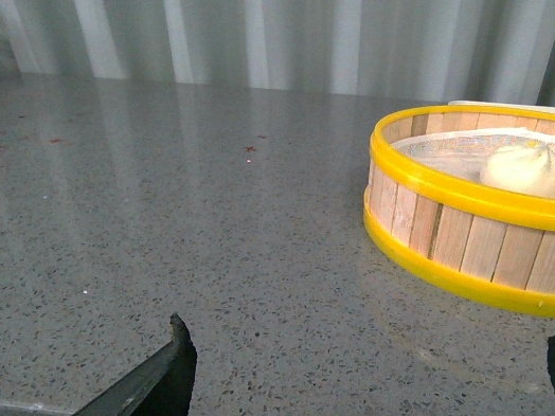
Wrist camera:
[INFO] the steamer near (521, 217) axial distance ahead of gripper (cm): 11
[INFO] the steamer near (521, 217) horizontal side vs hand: right
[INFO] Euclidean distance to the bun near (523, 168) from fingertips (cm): 23
